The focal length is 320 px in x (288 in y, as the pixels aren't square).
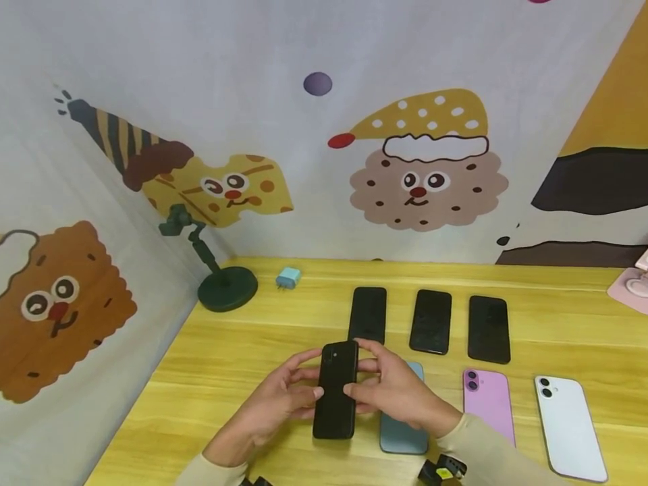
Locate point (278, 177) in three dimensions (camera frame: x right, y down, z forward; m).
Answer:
(-0.079, -0.128, 0.573)

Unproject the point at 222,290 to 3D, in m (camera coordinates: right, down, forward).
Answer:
(-0.219, 0.115, 0.723)

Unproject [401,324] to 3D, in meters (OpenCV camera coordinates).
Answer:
(0.153, 0.179, 0.610)

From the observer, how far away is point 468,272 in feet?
2.226

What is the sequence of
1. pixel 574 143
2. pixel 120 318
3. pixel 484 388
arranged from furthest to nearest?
pixel 120 318
pixel 484 388
pixel 574 143

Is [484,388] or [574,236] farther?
[574,236]

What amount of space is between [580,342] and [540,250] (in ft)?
0.704

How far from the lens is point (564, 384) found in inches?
18.77

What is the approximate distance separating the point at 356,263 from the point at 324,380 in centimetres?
33.1

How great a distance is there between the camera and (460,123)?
1.402 ft

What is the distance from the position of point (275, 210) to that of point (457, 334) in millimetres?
443

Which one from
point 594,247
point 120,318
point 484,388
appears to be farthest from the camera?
point 594,247

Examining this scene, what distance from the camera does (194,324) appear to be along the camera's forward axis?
2.253ft

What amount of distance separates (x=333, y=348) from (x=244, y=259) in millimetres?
392

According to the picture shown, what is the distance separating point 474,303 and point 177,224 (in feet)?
1.906

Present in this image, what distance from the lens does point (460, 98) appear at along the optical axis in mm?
402

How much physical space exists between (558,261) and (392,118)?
1.776 feet

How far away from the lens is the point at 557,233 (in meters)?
0.584

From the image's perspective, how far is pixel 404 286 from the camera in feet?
2.220

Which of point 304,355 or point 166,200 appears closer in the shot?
point 304,355

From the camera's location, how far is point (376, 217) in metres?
0.614

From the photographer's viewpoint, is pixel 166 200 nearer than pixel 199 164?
No

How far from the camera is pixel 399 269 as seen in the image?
721mm
